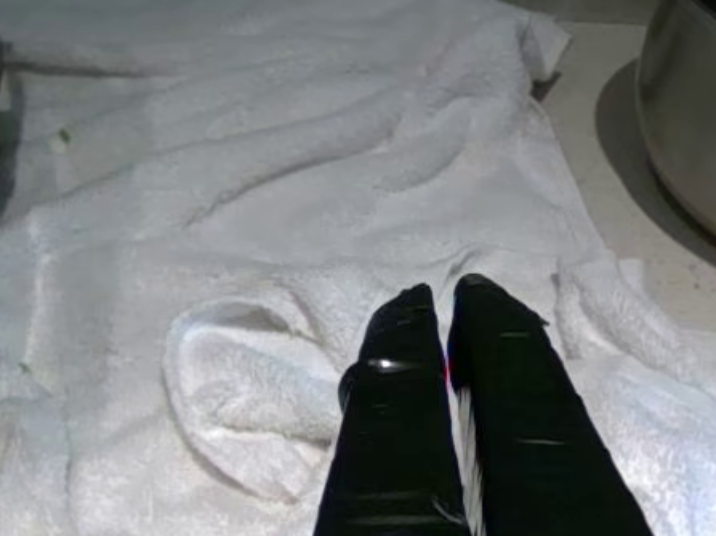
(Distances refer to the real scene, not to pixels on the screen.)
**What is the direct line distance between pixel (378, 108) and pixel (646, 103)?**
0.136 m

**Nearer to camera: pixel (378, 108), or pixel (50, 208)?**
pixel (50, 208)

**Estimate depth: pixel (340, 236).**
0.484 m

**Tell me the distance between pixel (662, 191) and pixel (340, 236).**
0.174 m

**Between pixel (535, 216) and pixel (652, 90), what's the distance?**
0.086 m

